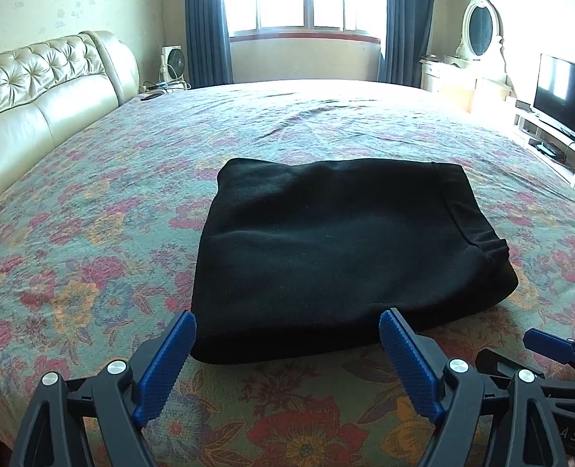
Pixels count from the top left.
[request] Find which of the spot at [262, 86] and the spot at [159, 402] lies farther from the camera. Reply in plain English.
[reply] The spot at [262, 86] is more distant.
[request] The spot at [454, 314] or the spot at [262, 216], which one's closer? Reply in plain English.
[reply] The spot at [454, 314] is the nearer one.
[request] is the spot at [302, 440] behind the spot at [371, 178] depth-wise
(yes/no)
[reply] No.
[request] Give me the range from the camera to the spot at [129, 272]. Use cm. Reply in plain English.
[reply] About 25.8 centimeters.
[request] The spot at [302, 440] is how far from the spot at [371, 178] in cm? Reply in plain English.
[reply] Straight line: 25.0 centimeters.
